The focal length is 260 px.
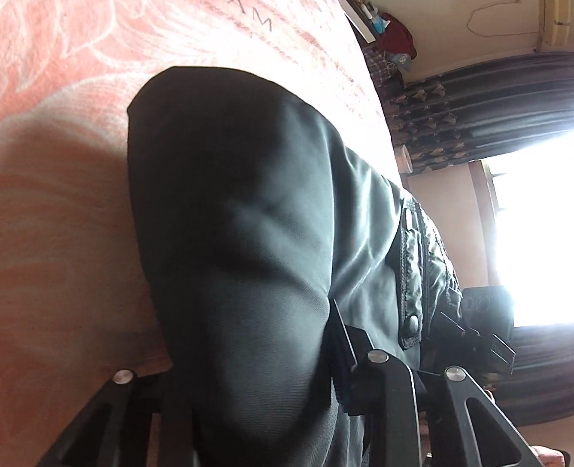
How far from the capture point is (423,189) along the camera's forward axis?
2099 mm

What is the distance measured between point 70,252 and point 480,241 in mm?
2384

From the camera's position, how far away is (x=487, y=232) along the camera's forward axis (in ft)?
5.638

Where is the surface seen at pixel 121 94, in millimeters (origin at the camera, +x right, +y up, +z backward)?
(-116, 98, -140)

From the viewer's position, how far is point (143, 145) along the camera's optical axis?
0.281ft

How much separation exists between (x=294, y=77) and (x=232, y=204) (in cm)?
31.7

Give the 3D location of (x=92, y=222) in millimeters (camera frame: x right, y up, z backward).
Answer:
(-112, 7, -122)

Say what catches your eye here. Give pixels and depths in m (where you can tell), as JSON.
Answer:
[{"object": "bright window", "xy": [560, 227]}, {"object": "pink bedspread", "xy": [52, 75]}, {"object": "black pants", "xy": [245, 204], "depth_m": 0.081}]

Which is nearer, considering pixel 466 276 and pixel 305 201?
pixel 305 201

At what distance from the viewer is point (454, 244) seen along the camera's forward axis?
75.21 inches

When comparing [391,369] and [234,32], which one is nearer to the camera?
[391,369]

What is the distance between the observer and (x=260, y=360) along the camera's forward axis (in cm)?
7.0

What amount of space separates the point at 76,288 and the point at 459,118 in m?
2.576

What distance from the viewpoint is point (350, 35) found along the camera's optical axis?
696mm

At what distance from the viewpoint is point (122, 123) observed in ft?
0.463

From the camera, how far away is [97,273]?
0.120m

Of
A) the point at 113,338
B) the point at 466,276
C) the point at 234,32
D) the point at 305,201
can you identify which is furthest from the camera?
the point at 466,276

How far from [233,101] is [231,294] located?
68mm
